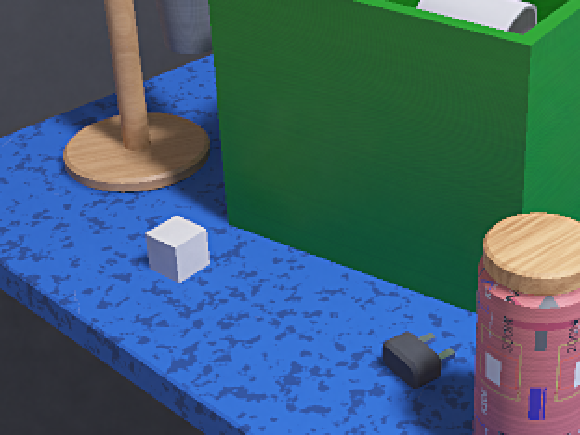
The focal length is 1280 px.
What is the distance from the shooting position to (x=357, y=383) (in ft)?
2.816

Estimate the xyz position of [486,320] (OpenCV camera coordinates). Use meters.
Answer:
(0.112, 0.059, 0.726)

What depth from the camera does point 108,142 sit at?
1.130 metres

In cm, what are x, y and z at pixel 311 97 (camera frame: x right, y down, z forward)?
(1.5, -8.5, 91.5)

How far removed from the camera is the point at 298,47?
90.0 cm

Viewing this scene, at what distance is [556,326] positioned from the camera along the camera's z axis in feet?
2.305

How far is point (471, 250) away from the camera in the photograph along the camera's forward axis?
0.889m

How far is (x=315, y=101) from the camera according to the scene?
3.000ft

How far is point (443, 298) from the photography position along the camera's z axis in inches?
36.52

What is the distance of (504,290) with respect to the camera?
0.706 m

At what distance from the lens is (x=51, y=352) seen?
165.5cm
